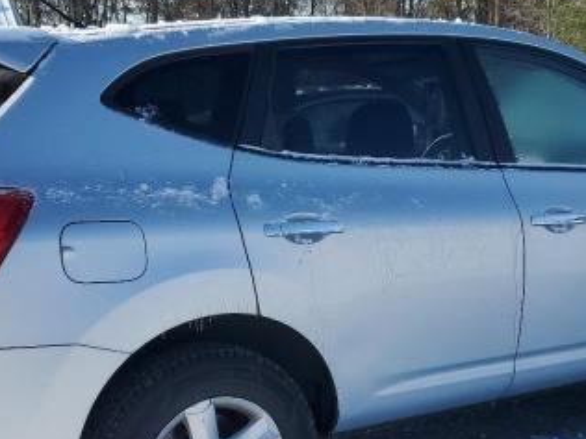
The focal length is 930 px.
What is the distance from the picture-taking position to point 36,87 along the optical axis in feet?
8.97

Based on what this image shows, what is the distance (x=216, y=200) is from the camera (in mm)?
2796

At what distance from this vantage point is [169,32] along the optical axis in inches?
118

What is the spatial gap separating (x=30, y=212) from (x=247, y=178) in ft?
2.21

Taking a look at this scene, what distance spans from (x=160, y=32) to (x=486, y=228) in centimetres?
128

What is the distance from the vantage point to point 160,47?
9.61 ft

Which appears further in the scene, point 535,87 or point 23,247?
point 535,87

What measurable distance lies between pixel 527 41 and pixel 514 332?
44.6 inches

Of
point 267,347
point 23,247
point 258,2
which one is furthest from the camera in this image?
point 258,2

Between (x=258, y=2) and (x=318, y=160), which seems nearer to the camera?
(x=318, y=160)

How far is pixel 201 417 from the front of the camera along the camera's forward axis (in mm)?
2745

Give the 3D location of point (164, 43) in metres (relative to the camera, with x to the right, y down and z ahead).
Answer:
(-0.40, -0.55, 2.94)

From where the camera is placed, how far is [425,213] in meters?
3.13

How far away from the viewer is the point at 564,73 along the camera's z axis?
371cm

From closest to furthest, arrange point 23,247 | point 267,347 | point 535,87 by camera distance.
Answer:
point 23,247
point 267,347
point 535,87

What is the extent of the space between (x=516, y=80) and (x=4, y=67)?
6.14 ft

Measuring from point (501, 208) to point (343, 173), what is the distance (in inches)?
24.9

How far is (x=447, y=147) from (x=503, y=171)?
9.1 inches

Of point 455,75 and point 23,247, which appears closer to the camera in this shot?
point 23,247

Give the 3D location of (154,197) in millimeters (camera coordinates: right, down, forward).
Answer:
(-398, -63, 2709)

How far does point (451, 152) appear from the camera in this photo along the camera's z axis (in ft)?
10.9

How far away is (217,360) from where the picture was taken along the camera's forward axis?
2.76 meters

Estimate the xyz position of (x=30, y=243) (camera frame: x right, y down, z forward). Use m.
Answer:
(-0.70, 0.07, 2.52)
